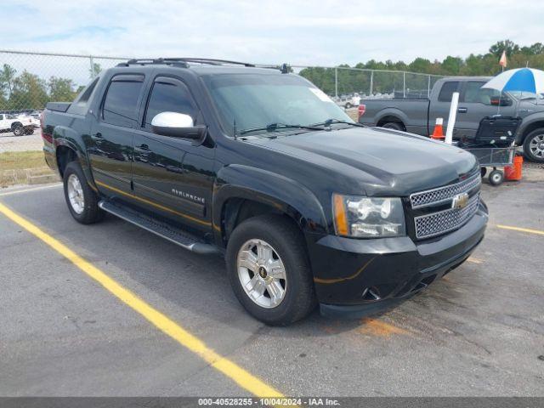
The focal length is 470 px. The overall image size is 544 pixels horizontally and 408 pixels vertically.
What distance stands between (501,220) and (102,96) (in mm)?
5167

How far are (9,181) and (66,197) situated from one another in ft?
12.3

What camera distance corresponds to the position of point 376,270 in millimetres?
2936

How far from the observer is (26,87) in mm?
11336

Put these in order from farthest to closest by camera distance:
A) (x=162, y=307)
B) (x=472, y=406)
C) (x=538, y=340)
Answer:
(x=162, y=307), (x=538, y=340), (x=472, y=406)

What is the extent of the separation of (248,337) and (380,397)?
1.04m

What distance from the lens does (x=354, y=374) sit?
291 centimetres

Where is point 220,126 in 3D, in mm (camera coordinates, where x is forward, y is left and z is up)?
(3779, 413, 625)

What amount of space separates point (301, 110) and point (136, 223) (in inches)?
77.2

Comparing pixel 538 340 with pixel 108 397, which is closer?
pixel 108 397

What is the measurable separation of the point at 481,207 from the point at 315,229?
1.81 metres

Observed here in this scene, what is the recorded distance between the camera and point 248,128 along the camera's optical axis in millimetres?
3854

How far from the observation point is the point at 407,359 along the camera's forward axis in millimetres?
3061

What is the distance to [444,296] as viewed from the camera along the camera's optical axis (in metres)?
3.92

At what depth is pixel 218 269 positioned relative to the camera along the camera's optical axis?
4617 mm

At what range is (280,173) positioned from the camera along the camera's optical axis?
3223mm

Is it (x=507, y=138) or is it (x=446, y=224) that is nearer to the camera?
(x=446, y=224)

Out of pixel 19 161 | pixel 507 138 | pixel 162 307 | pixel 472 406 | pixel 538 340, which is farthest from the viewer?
pixel 19 161

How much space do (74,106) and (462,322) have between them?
501cm

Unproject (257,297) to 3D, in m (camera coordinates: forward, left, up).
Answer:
(3.54, 0.11, -0.70)

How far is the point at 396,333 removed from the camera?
11.0 feet

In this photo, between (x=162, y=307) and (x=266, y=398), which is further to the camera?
(x=162, y=307)

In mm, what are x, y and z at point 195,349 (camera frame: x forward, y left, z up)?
(3211, 525, -995)
